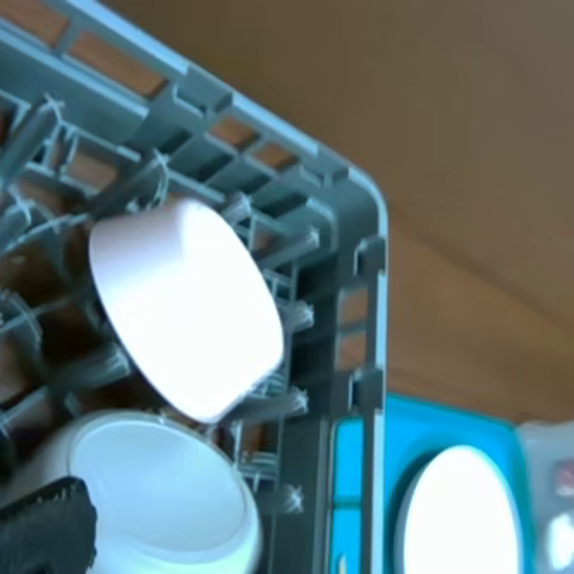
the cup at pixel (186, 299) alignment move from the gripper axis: left 0.08 metres; down 0.03 metres
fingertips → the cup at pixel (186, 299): 0.18 metres
